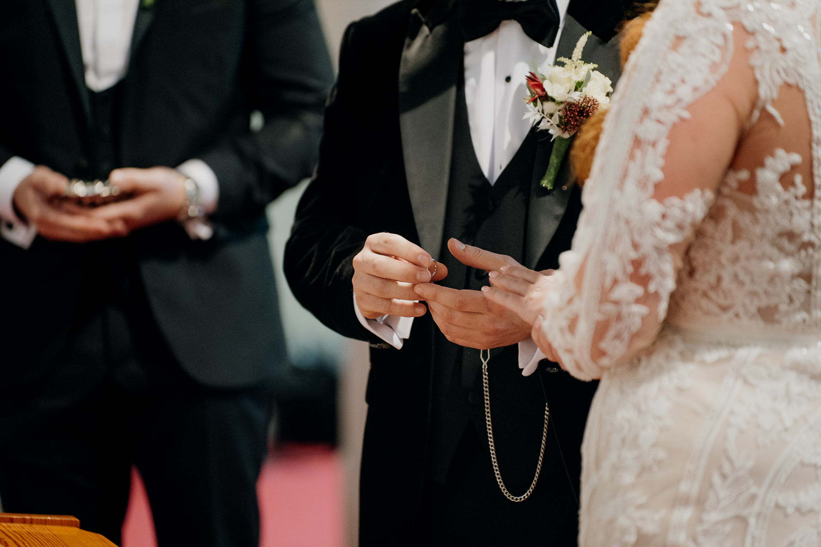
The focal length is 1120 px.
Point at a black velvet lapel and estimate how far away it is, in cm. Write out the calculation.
Location: (559, 197)
Endpoints: (530, 266), (576, 2)
Size in the image = √((576 - 530)² + (266 - 2)²) = 268 px
Actual size ≈ 31.6 cm
Distance from the camera = focal length · actual size / size in the image = 1120 · 31.6 / 268 = 132.1 cm
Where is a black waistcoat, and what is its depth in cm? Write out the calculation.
Location: (462, 363)
Endpoints: (462, 81), (511, 481)
Size in the image = √((511 - 462)² + (481 - 81)²) = 403 px
Actual size ≈ 49.0 cm
Distance from the camera = focal length · actual size / size in the image = 1120 · 49.0 / 403 = 136.2 cm
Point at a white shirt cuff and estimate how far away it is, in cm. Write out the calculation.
Location: (205, 197)
Endpoints: (200, 160), (203, 239)
Size in the image = √((203 - 200)² + (239 - 160)²) = 79 px
Actual size ≈ 12.5 cm
Distance from the camera = focal length · actual size / size in the image = 1120 · 12.5 / 79 = 177.2 cm
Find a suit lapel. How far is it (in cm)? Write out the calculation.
Location: (429, 118)
Endpoints: (421, 15), (429, 251)
Size in the image = √((429 - 421)² + (251 - 15)²) = 236 px
Actual size ≈ 29.7 cm
Distance from the camera = focal length · actual size / size in the image = 1120 · 29.7 / 236 = 140.9 cm
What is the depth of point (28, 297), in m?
1.71
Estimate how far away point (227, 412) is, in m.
1.74
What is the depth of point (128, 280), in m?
1.73
